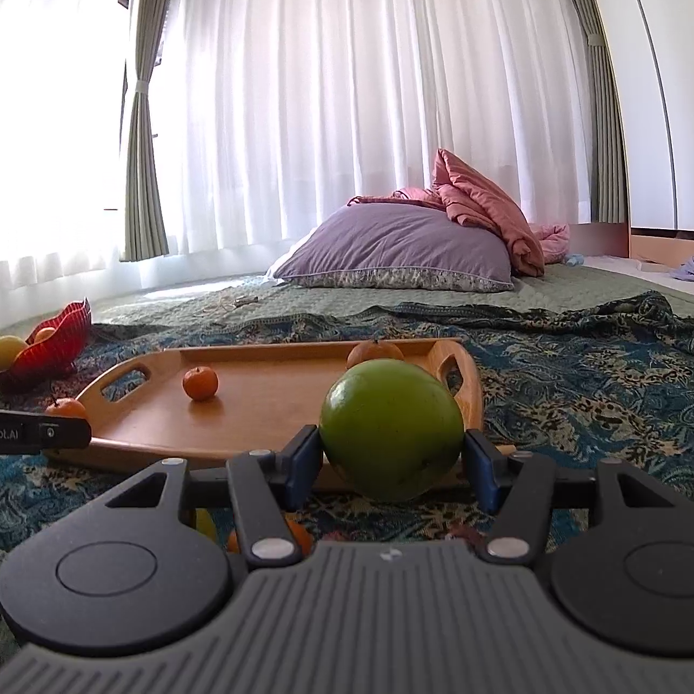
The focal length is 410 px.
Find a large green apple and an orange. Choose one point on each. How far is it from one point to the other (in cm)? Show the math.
Large green apple: at (389, 424), depth ≈ 11.6 cm
Orange: at (200, 380), depth ≈ 34.6 cm
Difference in the image plane ≈ 18.0 cm
Depth difference = 34.6 - 11.6 = 23.0 cm
Distance = √(difference in the image plane² + depth difference²) = √(18.0² + 23.0²) = 29.2 cm
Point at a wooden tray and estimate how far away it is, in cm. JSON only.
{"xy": [272, 390], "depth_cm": 37.2}
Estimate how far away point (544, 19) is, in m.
1.409
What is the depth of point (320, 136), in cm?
160.6
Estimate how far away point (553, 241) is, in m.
1.368
